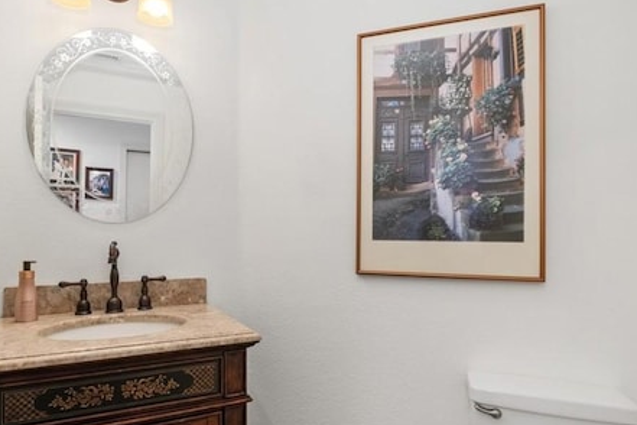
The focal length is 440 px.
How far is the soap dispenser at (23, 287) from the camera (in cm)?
149.5
